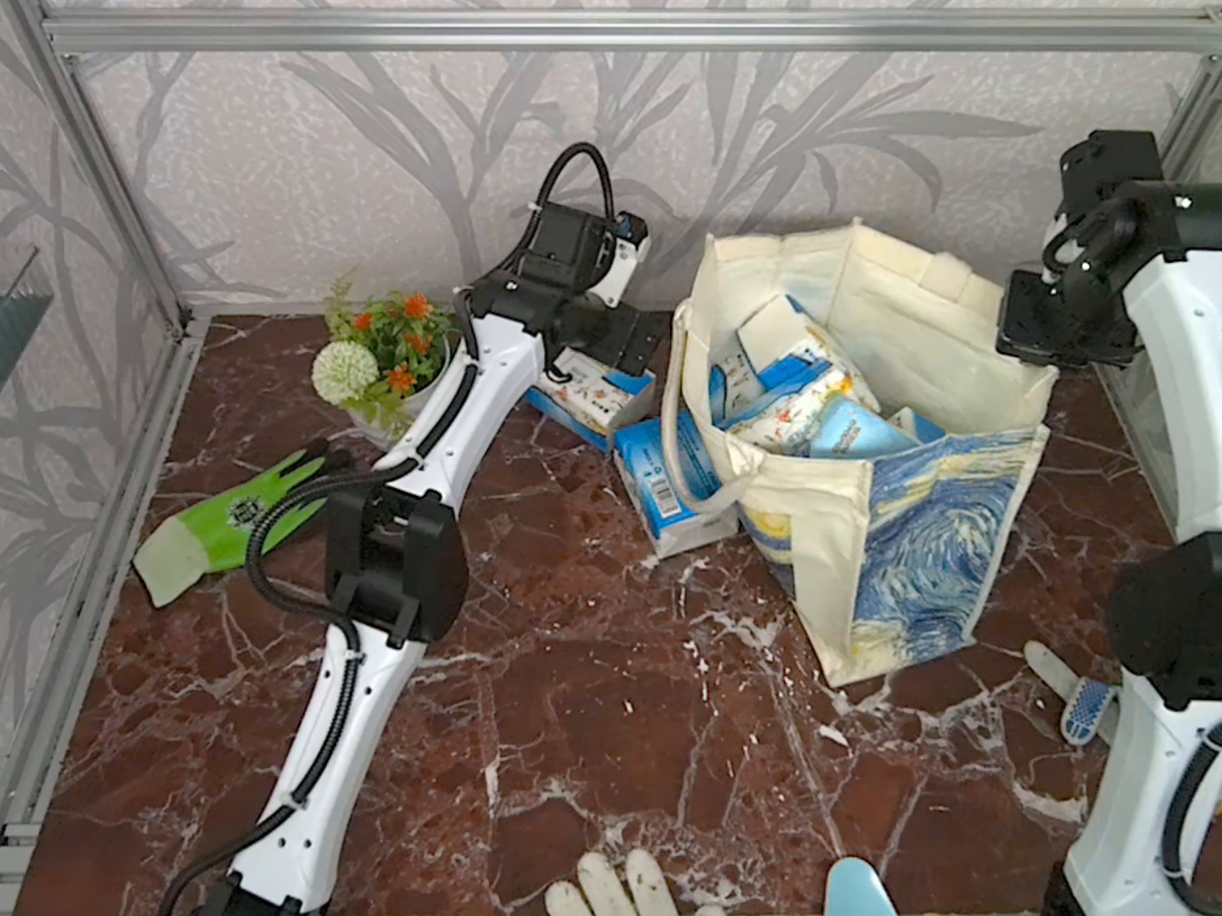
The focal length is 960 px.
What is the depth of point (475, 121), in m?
1.069
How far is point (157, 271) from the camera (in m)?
1.192
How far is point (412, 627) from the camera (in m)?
0.698
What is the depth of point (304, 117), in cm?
105.9
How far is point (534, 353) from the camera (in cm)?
79.3
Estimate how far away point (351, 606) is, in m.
0.713
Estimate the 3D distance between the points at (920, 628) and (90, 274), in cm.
97.1
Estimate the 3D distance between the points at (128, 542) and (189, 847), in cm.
34.8
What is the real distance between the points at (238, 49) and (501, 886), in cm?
84.5
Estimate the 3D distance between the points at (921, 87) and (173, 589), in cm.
94.5
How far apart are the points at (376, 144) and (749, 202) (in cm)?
44.2
